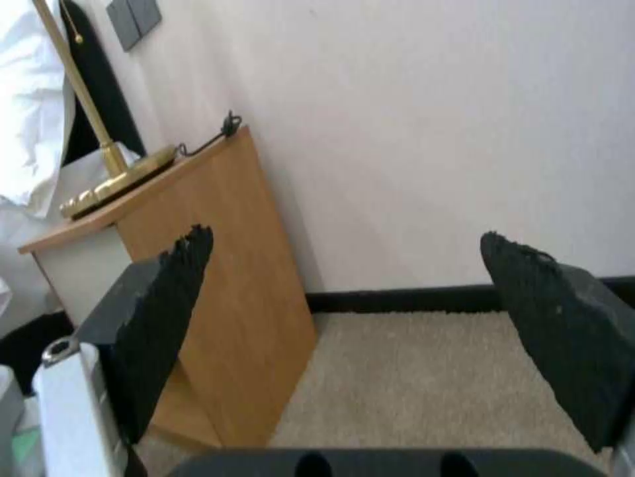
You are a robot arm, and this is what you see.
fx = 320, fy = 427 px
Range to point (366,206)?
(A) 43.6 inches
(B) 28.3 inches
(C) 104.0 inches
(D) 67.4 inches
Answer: B
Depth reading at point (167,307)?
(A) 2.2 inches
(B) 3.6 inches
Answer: B
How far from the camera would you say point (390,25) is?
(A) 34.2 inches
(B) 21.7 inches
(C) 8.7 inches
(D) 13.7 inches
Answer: B
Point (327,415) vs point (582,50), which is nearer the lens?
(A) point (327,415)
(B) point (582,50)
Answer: B
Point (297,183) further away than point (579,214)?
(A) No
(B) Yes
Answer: B
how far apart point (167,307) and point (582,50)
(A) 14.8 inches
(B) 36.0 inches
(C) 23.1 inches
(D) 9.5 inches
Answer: C
